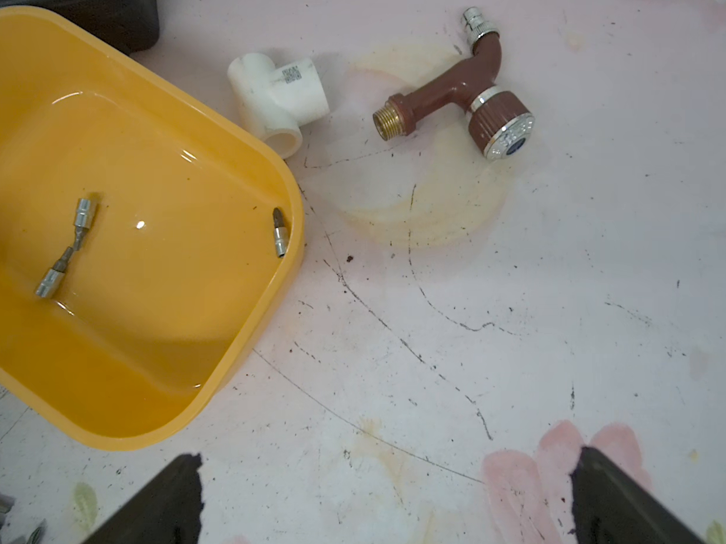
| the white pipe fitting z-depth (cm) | 25.7 |
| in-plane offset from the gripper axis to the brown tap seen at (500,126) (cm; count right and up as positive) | [7.2, 3.9] |
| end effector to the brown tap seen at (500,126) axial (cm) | 19.5 |
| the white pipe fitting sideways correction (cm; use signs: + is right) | -6.9 |
